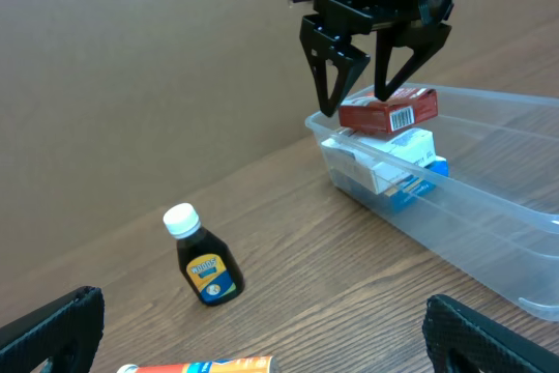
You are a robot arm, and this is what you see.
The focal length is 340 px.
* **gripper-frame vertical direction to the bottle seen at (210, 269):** down
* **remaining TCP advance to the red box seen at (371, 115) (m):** 0.275
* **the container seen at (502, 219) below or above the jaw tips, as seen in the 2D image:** above
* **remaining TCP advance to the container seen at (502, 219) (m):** 0.107
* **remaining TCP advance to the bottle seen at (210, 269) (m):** 0.187
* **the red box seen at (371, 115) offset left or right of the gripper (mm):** right: 112
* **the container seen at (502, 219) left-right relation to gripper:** right
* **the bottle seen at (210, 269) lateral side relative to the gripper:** left
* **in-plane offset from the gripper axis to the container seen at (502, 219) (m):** right: 0.149 / down: 0.037
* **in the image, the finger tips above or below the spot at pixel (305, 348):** above
